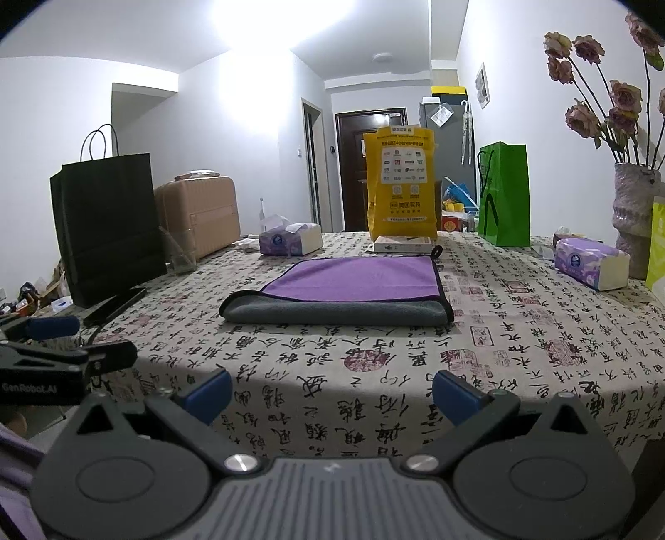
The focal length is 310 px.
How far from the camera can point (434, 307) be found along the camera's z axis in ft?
1.149

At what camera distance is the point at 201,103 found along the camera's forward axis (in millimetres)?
2858

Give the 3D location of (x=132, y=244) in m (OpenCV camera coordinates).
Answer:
(-0.482, -0.130, 0.617)

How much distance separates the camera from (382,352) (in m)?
0.308

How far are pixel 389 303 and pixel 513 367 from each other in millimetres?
178

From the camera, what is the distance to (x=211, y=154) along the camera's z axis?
305.7 cm

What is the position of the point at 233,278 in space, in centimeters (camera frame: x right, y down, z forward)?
(-20.8, -4.2, 61.4)

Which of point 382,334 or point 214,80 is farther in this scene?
point 214,80

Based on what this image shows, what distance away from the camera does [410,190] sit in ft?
2.431

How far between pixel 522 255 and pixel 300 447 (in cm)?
62.1

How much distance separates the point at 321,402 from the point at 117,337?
344 millimetres

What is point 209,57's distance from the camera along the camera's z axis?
261.0 centimetres

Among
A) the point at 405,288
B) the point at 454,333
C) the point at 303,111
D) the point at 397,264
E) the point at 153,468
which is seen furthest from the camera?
the point at 303,111

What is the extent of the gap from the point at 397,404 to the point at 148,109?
457.1 cm

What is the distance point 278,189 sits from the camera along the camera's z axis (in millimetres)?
3071

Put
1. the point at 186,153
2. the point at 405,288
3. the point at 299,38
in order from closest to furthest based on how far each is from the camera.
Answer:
the point at 405,288 < the point at 299,38 < the point at 186,153

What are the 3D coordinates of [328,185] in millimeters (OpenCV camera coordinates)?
(-96, -1754, 4556)

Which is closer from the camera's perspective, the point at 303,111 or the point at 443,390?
the point at 443,390

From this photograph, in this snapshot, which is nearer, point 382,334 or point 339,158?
point 382,334

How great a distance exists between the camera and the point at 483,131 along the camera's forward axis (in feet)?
7.396

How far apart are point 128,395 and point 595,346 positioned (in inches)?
22.96

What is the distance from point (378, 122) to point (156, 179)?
3.462 m

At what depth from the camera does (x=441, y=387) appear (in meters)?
0.120
